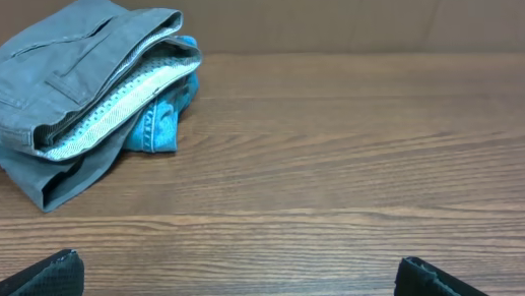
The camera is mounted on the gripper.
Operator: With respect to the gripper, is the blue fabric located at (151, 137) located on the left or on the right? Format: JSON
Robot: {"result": "left"}
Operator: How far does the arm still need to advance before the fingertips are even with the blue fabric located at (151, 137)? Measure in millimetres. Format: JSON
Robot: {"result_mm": 260}
